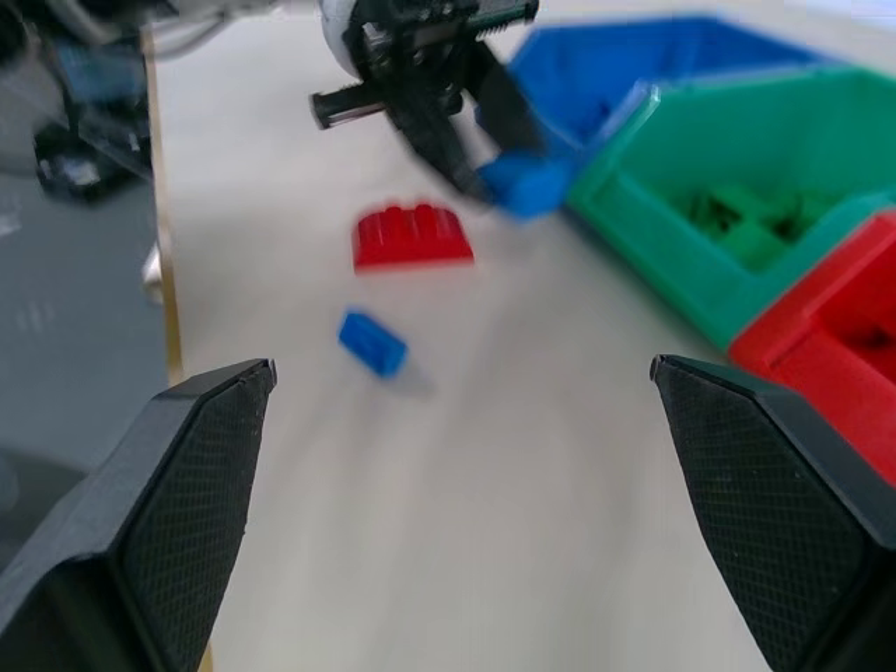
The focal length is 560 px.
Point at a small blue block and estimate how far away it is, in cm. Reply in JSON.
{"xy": [366, 336], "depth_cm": 23.3}
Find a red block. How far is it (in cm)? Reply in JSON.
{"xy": [394, 237], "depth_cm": 28.1}
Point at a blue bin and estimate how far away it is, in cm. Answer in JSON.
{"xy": [583, 76], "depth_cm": 36.8}
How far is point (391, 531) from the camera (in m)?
0.185
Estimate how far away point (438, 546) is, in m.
0.180
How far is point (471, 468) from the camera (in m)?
0.202
